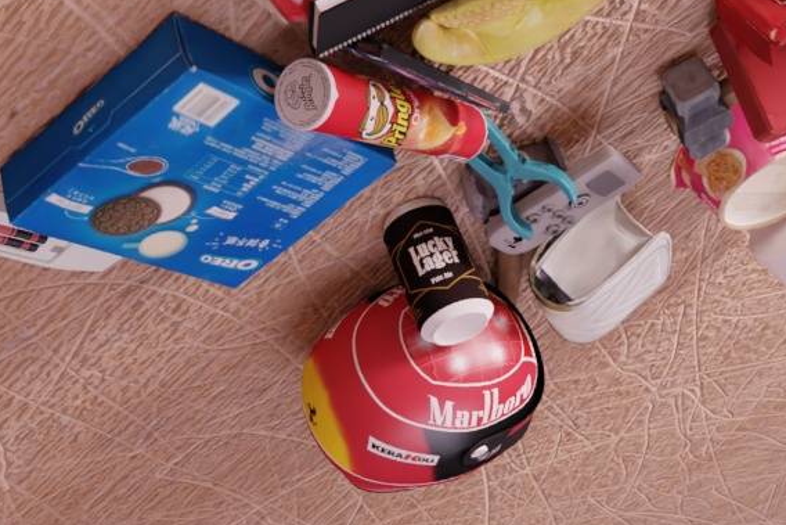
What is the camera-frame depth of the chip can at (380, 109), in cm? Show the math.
Edges: (275, 90), (488, 133)
Actual size across the line of sight ≈ 17.1 cm
Size in pixels = √((488 - 275)² + (133 - 90)²) = 217 px
Focal length ≈ 1270 px
Distance from the camera = focal length × actual size / size in pixels = 1270 × 17.1 / 217 = 100.1 cm
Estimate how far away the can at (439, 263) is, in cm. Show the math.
Edges: (408, 202), (465, 342)
Actual size across the line of sight ≈ 14.1 cm
Size in pixels = √((465 - 408)² + (342 - 202)²) = 151 px
Distance from the camera = focal length × actual size / size in pixels = 1270 × 14.1 / 151 = 118.6 cm
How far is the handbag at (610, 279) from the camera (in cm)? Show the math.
Edges: (553, 328), (668, 234)
Actual size across the line of sight ≈ 15.4 cm
Size in pixels = √((668 - 553)² + (328 - 234)²) = 149 px
Distance from the camera = focal length × actual size / size in pixels = 1270 × 15.4 / 149 = 131.3 cm
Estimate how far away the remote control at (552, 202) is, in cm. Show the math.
Edges: (491, 247), (628, 159)
Actual size across the line of sight ≈ 15.1 cm
Size in pixels = √((628 - 491)² + (247 - 159)²) = 163 px
Distance from the camera = focal length × actual size / size in pixels = 1270 × 15.1 / 163 = 117.7 cm
